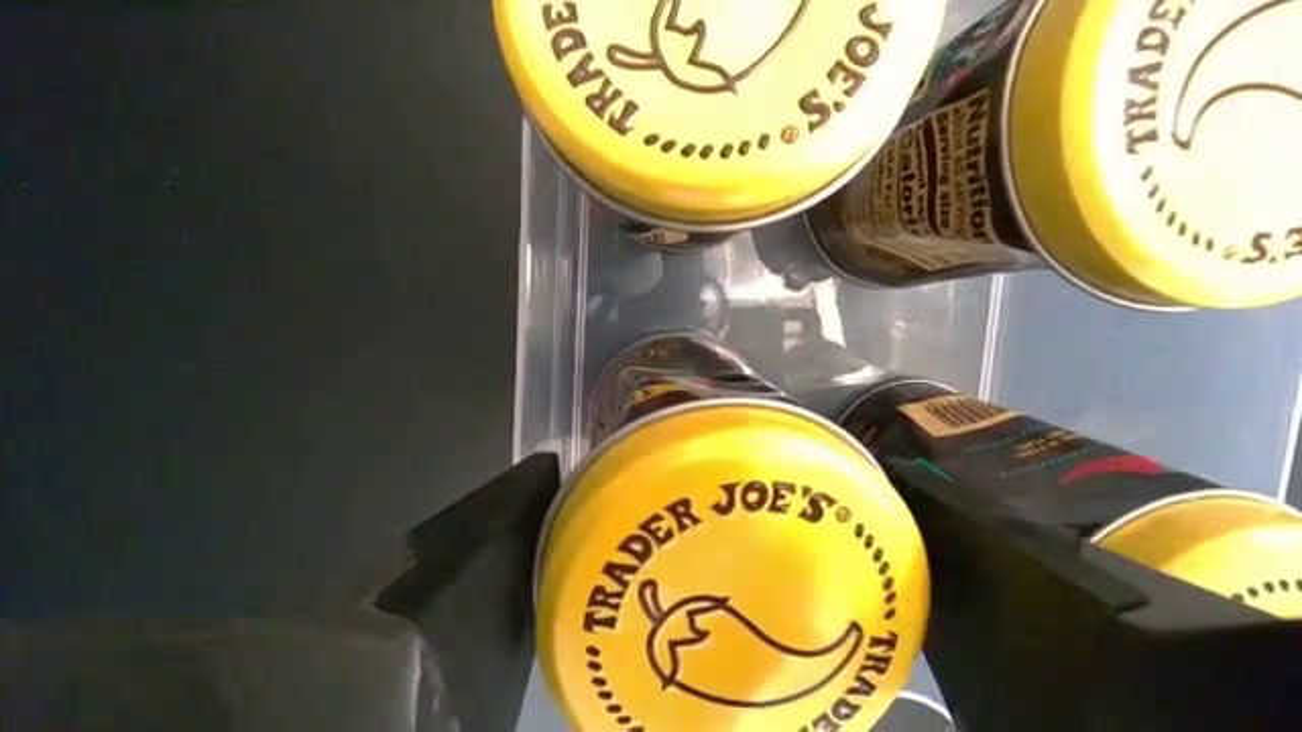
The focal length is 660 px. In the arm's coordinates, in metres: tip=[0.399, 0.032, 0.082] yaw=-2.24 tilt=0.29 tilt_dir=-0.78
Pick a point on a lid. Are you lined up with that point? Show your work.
Lid: pixel (735, 586)
Where the gripper would land: (723, 482)
Offset right in the image ≈ -0.002 m
Offset up in the image ≈ -0.004 m
Image right, in the arm's axes = (cos(yaw), sin(yaw)) = (cos(-2.24), sin(-2.24)) = (-0.620, -0.784)
Image up, in the arm's axes = (-sin(yaw), cos(yaw)) = (0.784, -0.620)
Move = offset right × image right + offset up × image up = -0.002 × (-0.620, -0.784) + (-0.004) × (0.784, -0.620) = (-0.002, 0.004) m
Goal = tip + move = (0.399, 0.032) + (-0.002, 0.004) = (0.397, 0.036) m
Distance to move = √((-0.002)² + 0.004²) = 0.004 m
Lined up (within 0.02 m)? 0.004 < 0.02, so yes
